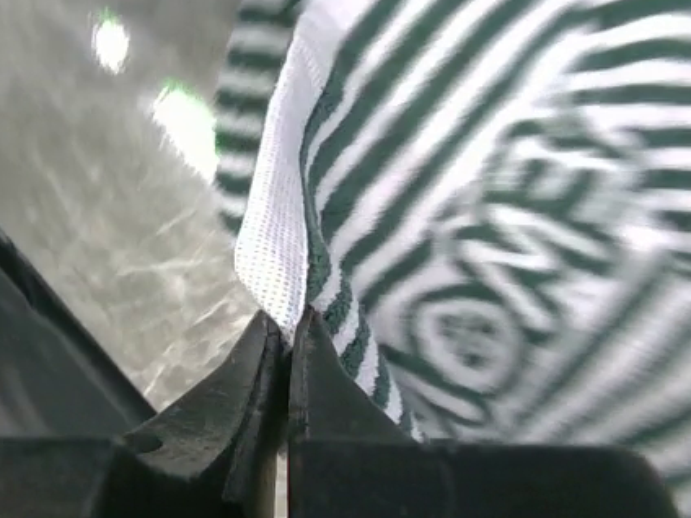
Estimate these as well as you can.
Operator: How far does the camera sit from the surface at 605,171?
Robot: Roughly 24.4 cm.
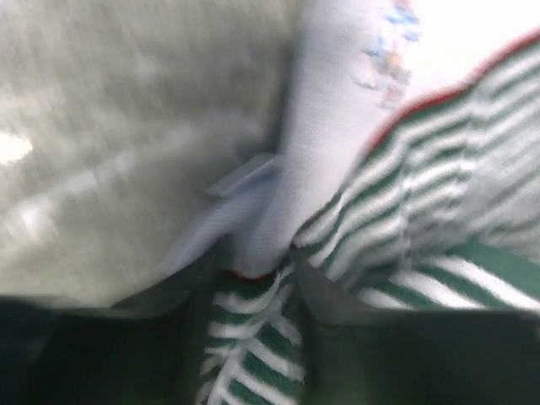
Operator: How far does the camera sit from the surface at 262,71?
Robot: Roughly 12.8 cm.
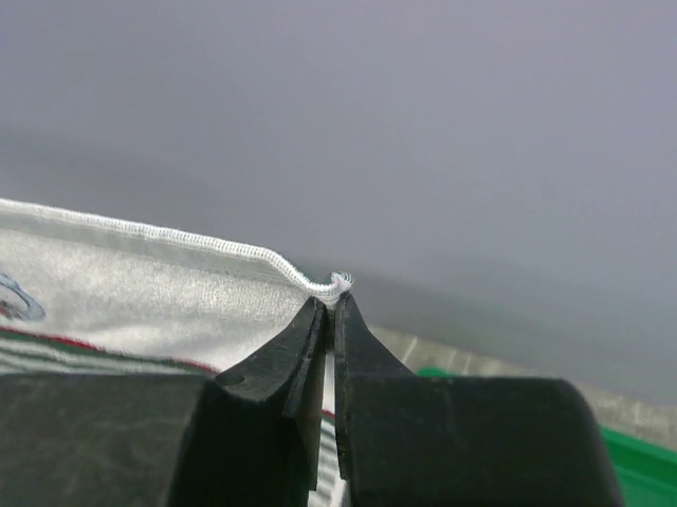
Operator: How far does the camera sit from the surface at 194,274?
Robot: Roughly 16.1 cm.
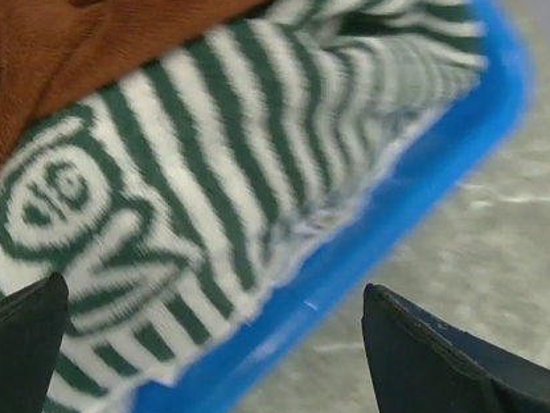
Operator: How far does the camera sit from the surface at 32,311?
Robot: Roughly 12.0 cm.
